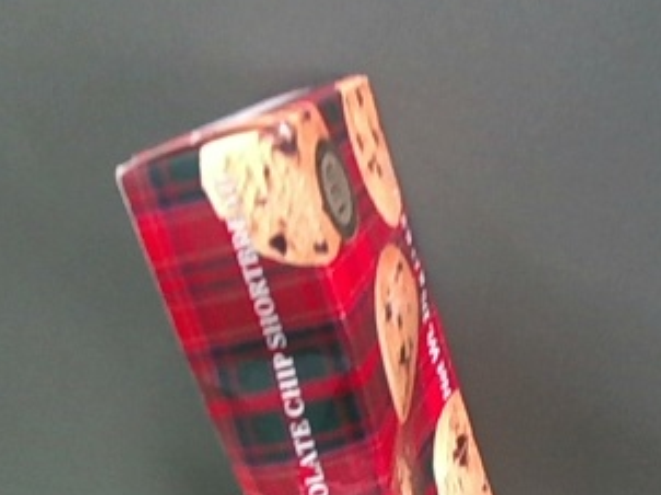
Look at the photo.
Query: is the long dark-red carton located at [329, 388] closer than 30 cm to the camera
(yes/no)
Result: yes
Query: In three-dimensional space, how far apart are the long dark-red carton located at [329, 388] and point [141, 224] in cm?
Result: 5.4 cm
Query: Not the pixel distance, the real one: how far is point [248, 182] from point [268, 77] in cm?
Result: 8.5 cm
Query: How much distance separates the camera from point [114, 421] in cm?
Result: 30.0 cm
